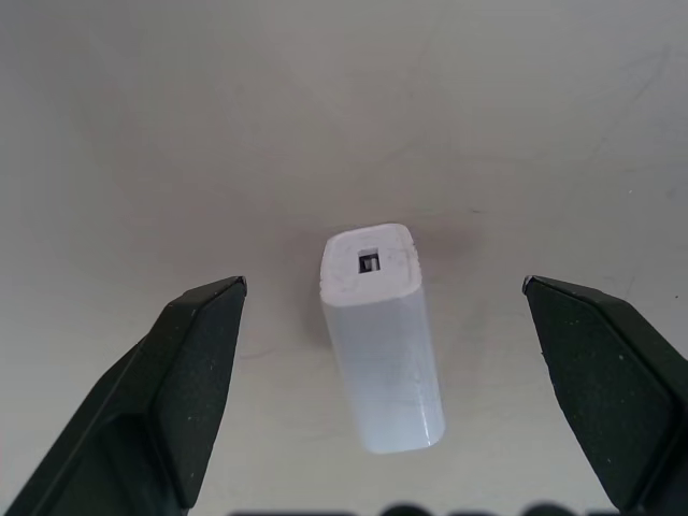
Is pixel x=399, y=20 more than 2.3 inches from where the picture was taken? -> yes
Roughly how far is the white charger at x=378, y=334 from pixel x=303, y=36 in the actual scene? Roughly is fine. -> 3 inches
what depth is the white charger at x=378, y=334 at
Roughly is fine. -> 4 inches
